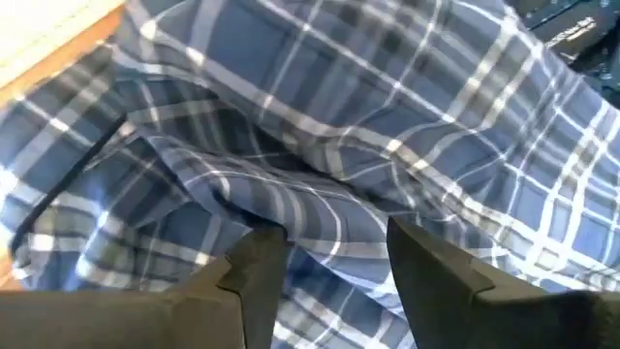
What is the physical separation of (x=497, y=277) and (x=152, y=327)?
0.064 metres

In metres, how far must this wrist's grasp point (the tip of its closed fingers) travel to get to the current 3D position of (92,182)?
0.098

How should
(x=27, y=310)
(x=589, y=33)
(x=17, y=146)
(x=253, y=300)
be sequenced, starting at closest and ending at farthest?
(x=27, y=310) < (x=253, y=300) < (x=17, y=146) < (x=589, y=33)

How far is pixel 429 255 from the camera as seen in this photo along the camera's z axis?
0.246 ft

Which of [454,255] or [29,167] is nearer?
[454,255]

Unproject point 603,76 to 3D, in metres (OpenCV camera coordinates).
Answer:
(0.208, -0.073, 0.222)

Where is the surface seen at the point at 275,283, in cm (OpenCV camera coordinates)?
(-1.0, 2.9, 8.6)

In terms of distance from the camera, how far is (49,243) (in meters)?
0.122

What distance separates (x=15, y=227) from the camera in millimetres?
117

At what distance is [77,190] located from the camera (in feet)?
0.400

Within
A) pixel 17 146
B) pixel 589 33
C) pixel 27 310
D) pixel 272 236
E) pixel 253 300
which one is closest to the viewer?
pixel 27 310

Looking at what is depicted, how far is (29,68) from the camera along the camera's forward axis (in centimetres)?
13.1

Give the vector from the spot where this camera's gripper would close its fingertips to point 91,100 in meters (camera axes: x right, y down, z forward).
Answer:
(-0.095, -0.049, 0.010)

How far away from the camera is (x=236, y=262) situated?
70mm

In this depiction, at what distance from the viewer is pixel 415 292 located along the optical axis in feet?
0.274

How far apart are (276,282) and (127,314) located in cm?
5.7

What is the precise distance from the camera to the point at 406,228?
0.093 m

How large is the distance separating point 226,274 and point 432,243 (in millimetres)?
52

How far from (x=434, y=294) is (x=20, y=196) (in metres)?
0.145

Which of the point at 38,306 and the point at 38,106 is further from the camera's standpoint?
the point at 38,106

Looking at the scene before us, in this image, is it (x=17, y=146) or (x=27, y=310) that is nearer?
(x=27, y=310)

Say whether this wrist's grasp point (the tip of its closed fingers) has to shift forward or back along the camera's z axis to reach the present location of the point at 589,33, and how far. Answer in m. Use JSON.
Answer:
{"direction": "forward", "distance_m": 0.110}

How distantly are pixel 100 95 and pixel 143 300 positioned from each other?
0.115m

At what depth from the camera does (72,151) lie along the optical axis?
118mm

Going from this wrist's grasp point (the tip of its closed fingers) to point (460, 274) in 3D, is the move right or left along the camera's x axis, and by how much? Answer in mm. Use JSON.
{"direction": "right", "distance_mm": 21}

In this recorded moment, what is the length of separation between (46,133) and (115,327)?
117mm

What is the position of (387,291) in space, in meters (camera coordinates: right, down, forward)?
(0.030, 0.046, 0.128)
